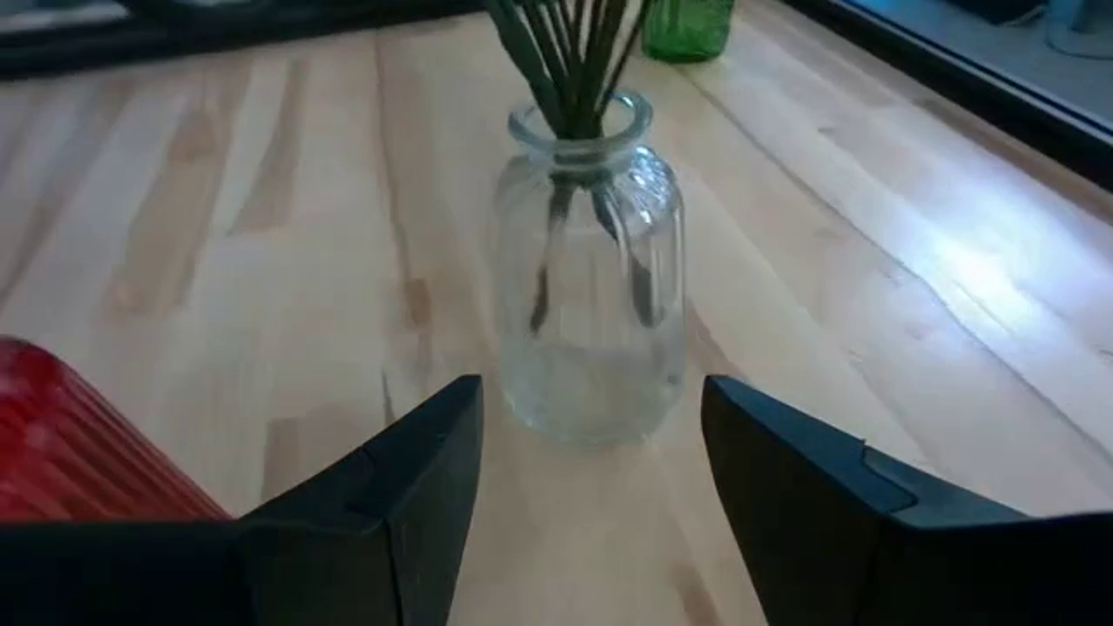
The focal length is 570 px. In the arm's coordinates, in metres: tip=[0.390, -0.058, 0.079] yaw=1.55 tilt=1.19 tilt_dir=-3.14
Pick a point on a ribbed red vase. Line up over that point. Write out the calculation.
Ribbed red vase: pixel (87, 472)
Going straight down, the gripper lands at: (607, 583)
Offset right in the image: about -0.084 m
Offset up in the image: about -0.021 m, ignoring height (the point only appears above the landing spot because of the viewpoint)
Image right, in the arm's axes = (cos(yaw), sin(yaw)) = (cos(1.55), sin(1.55)) = (0.021, 1.000)
Image up, in the arm's axes = (-sin(yaw), cos(yaw)) = (-1.000, 0.021)
Move = offset right * image right + offset up * image up = -0.084 * (0.021, 1.000) + (-0.021) * (-1.000, 0.021) = (0.019, -0.084) m
Goal = tip + move = (0.390, -0.058) + (0.019, -0.084) = (0.409, -0.142) m
Length of the move = sqrt(0.019^2 + (-0.084)^2) = 0.086 m
Lined up to begin with (within 0.02 m)? 0.086 >= 0.02, so no
